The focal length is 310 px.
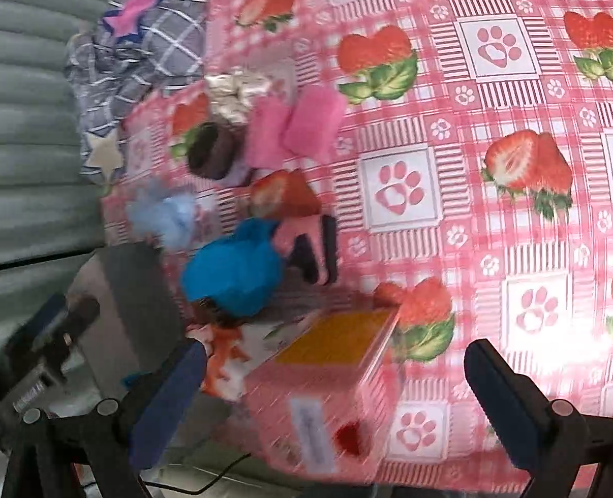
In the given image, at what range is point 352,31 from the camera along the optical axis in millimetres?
263

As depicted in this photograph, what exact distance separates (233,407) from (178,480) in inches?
25.05

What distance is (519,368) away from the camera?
0.234m

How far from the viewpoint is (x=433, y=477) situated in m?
0.241

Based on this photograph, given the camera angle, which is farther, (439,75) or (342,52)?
(342,52)

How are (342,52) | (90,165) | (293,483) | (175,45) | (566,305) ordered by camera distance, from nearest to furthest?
(566,305)
(342,52)
(175,45)
(90,165)
(293,483)

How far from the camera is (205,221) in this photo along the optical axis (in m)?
0.371

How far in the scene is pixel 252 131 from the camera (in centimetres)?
27.6

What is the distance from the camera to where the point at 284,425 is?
0.561ft

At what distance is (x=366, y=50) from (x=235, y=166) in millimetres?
178

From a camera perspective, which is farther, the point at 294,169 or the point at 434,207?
the point at 294,169

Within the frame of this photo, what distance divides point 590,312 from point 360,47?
1.131ft

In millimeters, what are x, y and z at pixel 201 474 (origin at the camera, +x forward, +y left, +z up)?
(702, 323, -653)

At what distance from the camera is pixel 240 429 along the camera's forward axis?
39.4 cm

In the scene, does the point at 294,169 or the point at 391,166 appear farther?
the point at 294,169

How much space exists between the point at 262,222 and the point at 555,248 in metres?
0.271

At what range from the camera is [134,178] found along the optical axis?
0.427m

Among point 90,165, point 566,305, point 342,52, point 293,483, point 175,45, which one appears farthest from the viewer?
point 293,483

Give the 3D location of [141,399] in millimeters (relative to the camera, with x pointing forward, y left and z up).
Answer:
(73, 48, -42)

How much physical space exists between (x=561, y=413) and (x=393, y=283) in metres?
0.228

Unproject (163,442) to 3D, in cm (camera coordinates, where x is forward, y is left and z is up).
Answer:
(7.3, 4.4, -5.7)

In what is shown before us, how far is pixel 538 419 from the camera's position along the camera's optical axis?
56mm

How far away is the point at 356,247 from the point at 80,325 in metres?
0.243
